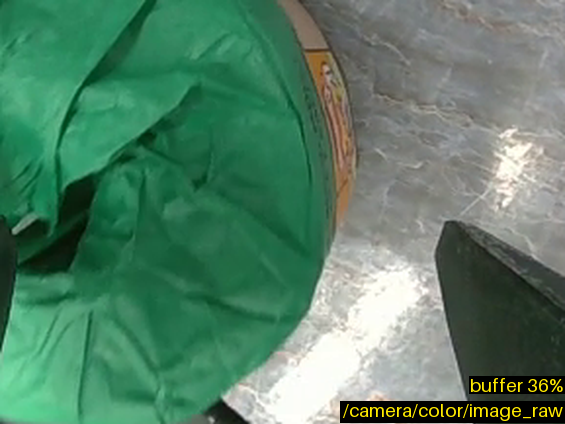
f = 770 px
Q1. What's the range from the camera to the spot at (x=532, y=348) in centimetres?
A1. The camera is 10.9 centimetres from the spot at (x=532, y=348).

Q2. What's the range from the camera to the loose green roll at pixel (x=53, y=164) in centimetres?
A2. Close to 13.4 centimetres.

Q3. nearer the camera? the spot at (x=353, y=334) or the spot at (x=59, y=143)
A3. Should be the spot at (x=59, y=143).

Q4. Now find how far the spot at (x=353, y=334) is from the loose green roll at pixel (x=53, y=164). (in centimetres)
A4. 15.7 centimetres

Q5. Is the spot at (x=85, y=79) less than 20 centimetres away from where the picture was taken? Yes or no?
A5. yes

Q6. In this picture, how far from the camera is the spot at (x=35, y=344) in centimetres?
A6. Somewhere near 15.6 centimetres.

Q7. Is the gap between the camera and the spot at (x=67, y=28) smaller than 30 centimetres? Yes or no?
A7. yes

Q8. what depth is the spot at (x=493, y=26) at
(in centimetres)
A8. 23.4 centimetres.

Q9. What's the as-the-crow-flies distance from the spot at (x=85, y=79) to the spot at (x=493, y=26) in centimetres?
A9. About 14.9 centimetres, straight-line.

